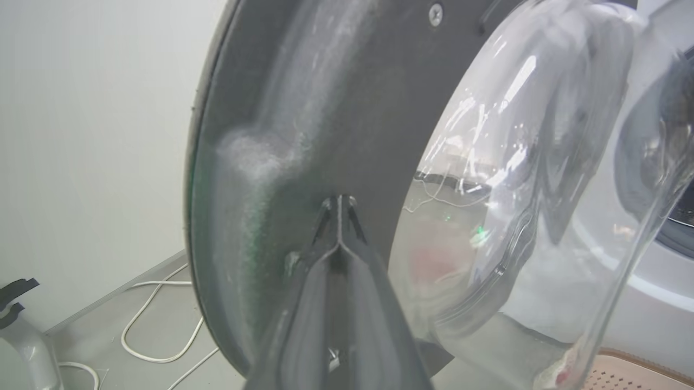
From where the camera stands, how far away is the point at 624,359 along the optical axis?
1.286 ft

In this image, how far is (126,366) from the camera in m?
0.561

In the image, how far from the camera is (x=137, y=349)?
59.5 cm

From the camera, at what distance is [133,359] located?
57.5cm

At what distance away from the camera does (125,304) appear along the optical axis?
69.8cm

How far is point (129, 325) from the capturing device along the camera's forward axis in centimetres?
64.3

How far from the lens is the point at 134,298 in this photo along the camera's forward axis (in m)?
0.714

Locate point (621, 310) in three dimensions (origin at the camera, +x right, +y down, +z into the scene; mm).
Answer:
(470, 210, 426)

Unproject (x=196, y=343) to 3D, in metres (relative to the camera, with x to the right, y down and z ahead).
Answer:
(-0.344, 0.363, 0.604)

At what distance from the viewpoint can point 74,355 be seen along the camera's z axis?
575mm

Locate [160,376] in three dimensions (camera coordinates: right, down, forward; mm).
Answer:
(-392, 404, 545)

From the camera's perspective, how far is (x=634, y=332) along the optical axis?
1.407 ft
